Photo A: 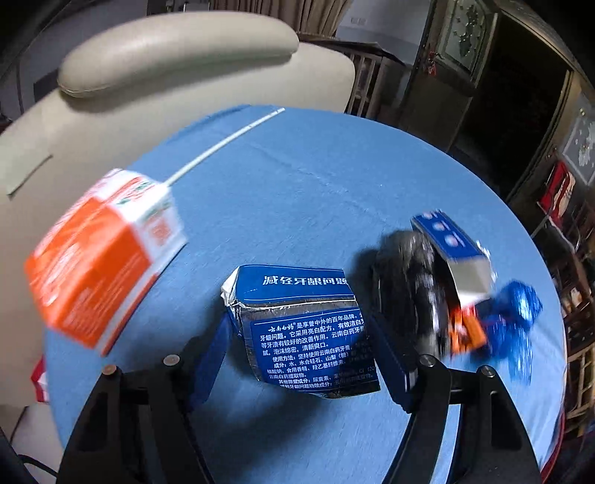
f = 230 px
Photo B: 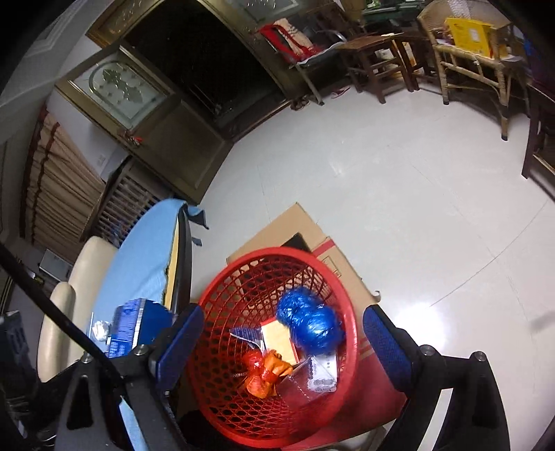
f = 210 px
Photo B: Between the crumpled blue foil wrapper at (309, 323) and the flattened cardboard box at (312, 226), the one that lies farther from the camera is the flattened cardboard box.
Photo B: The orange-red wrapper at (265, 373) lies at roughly 256 millimetres from the camera.
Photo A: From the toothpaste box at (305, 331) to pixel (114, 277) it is 128 millimetres.
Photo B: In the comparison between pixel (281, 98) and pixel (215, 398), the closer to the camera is pixel (215, 398).
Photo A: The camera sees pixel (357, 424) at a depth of 125 millimetres.
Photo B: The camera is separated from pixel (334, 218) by 976 millimetres.
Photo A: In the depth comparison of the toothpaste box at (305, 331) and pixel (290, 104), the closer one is the toothpaste box at (305, 331).
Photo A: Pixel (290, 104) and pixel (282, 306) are 587 millimetres apart.
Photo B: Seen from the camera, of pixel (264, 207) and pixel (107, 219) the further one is pixel (107, 219).
